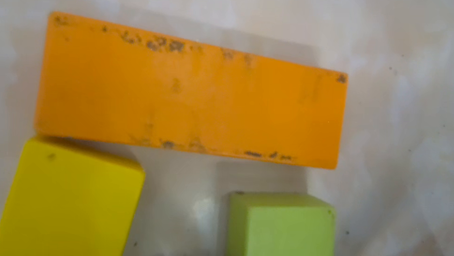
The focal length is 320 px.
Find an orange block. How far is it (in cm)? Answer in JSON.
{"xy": [135, 87], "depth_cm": 8.0}
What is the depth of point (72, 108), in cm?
7.7
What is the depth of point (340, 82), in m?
0.096
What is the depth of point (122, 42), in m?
0.079
